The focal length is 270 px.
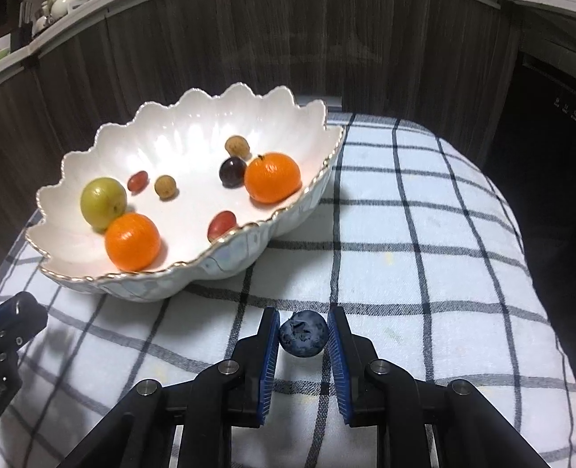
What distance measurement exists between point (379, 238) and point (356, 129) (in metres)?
0.19

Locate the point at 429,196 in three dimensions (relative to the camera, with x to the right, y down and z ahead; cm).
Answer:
(13.5, -3.7, 23.6)

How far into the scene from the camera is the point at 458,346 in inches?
5.29

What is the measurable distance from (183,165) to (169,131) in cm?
5.7

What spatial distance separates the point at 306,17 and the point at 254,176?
472 mm

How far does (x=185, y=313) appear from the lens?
0.17m

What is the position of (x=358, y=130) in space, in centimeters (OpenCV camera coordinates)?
(9.1, -13.6, 33.2)

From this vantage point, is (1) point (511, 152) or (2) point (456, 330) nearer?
(2) point (456, 330)

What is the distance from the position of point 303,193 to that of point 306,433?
128 millimetres

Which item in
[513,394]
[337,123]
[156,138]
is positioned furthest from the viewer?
[337,123]

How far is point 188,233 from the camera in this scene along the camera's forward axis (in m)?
0.22

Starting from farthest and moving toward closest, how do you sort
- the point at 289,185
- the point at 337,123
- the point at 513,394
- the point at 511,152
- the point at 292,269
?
the point at 511,152, the point at 337,123, the point at 289,185, the point at 292,269, the point at 513,394

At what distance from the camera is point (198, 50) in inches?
20.17

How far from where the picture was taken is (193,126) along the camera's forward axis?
0.31 m

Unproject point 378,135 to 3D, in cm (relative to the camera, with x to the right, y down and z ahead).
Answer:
(11.4, -12.7, 32.2)

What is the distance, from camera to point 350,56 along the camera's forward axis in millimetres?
497

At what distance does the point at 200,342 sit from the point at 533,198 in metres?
0.63

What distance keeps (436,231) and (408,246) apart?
1.31 inches

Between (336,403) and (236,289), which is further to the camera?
(236,289)

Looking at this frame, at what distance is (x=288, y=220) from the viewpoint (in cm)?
16.1

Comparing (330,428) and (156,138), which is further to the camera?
(156,138)

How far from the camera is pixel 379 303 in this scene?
16.7 cm

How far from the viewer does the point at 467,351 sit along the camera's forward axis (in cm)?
13.0
